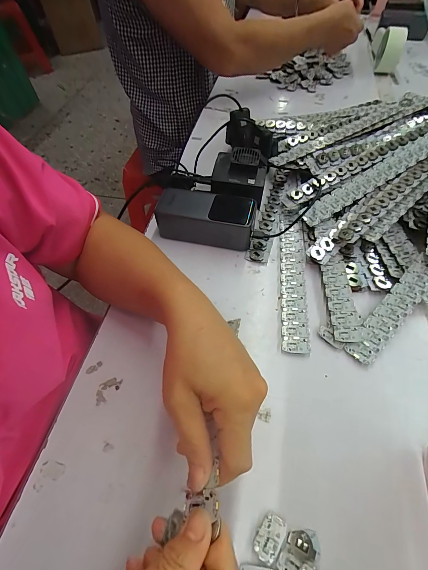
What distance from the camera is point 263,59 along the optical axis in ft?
1.942

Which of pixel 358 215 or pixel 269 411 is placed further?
pixel 358 215

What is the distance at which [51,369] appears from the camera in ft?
0.822

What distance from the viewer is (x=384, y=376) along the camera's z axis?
0.951 feet

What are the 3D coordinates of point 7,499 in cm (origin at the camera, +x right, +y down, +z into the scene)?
(-17.6, 18.3, 24.4)

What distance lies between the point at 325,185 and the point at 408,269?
0.155m

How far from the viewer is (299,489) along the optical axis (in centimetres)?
24.6

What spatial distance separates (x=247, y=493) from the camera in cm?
24.5

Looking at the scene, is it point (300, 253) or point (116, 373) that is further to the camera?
point (300, 253)

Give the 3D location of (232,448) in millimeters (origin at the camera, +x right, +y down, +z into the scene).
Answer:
(12, 109, 188)

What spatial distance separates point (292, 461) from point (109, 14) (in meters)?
0.853

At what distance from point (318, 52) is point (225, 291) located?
713mm

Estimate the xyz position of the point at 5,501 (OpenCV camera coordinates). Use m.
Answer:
(-0.177, 0.184, 0.242)

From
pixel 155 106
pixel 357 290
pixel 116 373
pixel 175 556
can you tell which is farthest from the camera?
pixel 155 106

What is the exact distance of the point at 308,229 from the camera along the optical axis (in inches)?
15.58

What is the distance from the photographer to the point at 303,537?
223 millimetres

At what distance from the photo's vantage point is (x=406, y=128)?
435 mm

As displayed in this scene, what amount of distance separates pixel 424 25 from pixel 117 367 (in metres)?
1.170

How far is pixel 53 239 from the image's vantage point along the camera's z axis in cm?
27.1

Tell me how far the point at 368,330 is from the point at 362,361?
1.38 inches

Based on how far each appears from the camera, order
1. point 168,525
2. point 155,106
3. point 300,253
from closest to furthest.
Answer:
point 168,525 < point 300,253 < point 155,106

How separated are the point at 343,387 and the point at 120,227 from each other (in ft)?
0.973
